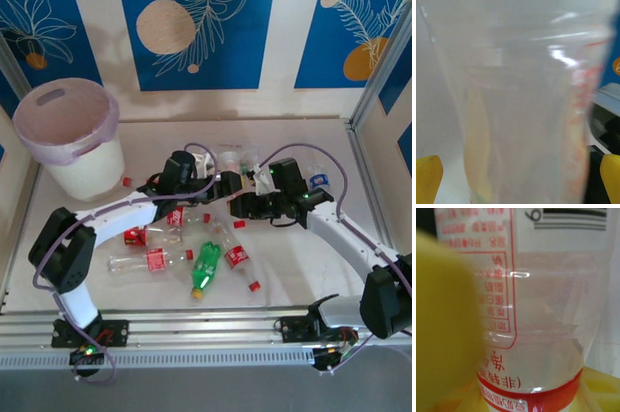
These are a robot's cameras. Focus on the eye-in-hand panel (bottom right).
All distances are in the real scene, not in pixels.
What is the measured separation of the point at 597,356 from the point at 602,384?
0.16 m

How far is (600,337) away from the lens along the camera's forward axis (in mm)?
213

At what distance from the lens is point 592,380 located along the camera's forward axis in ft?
0.23

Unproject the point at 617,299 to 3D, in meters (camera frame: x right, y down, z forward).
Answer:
(0.126, -0.013, 0.204)

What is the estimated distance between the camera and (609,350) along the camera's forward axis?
0.20 metres

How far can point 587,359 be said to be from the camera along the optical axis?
8.72 inches

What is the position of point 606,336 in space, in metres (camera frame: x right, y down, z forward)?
(0.114, 0.034, 0.208)

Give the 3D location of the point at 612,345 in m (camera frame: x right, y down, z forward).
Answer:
(0.118, 0.044, 0.203)

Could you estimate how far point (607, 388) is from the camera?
6.8 centimetres

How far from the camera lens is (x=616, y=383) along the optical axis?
0.07m

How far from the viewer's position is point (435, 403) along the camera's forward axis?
2.40 inches

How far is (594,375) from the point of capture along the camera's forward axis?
0.07 m

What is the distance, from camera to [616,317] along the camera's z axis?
0.20 m
